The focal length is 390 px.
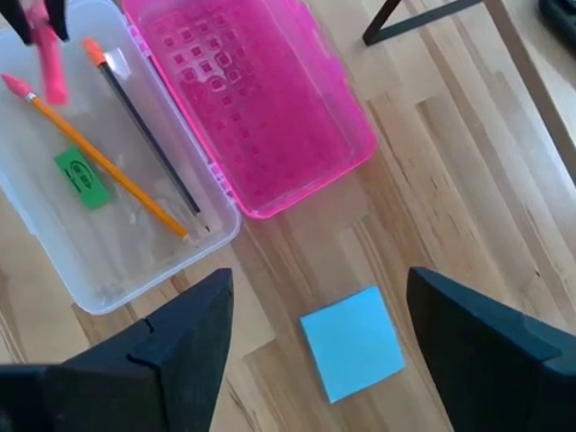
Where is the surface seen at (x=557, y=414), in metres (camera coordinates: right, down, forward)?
(0.038, 0.028, 0.054)

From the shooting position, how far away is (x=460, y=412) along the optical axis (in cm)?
8.0

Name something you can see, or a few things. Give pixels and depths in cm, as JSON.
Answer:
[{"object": "blue square", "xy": [354, 342], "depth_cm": 34.4}]

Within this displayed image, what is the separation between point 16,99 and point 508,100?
0.47m

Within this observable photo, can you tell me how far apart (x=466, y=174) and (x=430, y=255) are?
9.2 cm

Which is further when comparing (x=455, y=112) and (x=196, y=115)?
(x=455, y=112)

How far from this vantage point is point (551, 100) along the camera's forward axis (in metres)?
0.24

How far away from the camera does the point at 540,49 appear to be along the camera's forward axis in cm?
24.2

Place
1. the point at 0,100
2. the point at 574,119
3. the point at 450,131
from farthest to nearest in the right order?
the point at 450,131, the point at 0,100, the point at 574,119

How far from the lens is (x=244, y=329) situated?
32.7 centimetres

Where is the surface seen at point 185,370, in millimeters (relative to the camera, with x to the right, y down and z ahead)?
(-18, 27, 68)

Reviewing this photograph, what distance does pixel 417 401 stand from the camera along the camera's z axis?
35.3cm

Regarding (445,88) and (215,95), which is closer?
(215,95)

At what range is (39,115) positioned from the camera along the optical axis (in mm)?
309

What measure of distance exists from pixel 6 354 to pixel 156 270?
0.12 meters

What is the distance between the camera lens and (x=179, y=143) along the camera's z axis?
32.3cm

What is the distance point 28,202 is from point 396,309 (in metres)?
0.32

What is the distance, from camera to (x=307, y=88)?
36.1cm
